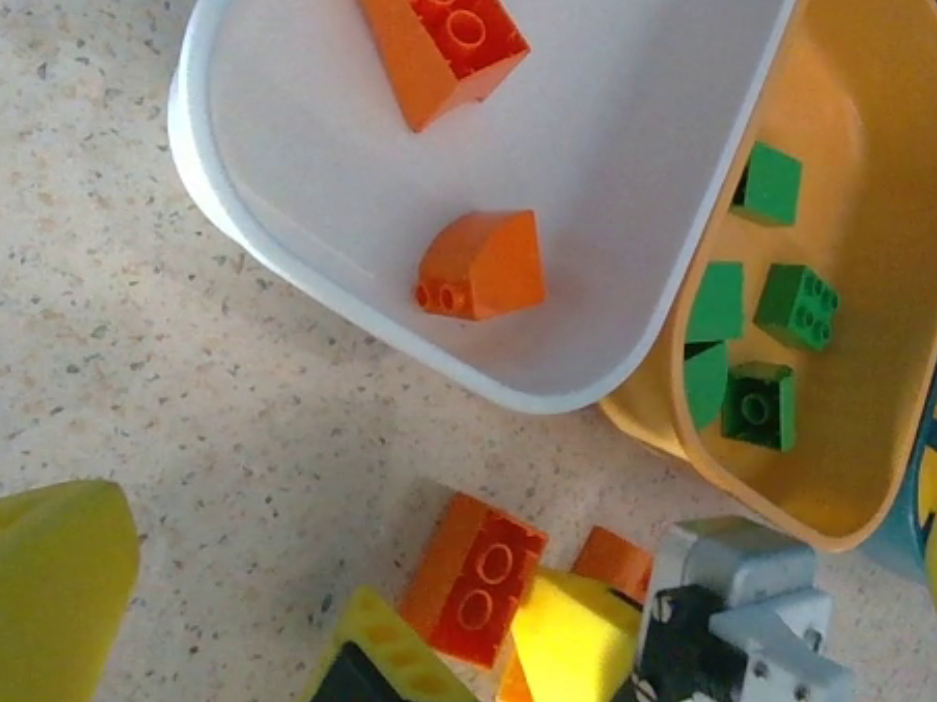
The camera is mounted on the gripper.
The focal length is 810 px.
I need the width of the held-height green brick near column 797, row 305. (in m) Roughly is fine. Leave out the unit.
0.04
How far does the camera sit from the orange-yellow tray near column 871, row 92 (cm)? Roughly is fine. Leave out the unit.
42
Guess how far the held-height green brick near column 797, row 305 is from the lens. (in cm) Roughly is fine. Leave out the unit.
37
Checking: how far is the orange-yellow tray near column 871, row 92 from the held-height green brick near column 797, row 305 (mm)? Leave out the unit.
128
